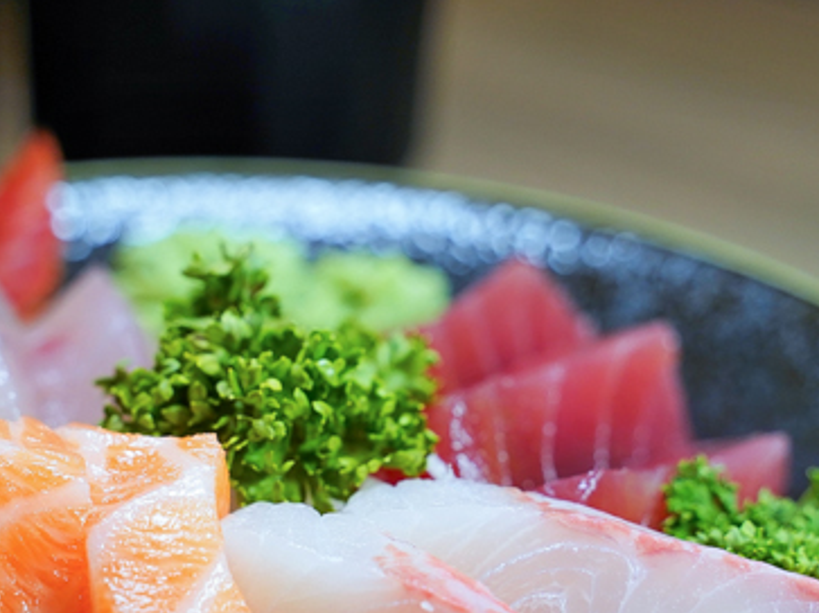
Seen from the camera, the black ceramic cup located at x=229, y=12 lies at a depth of 36.8 centimetres.
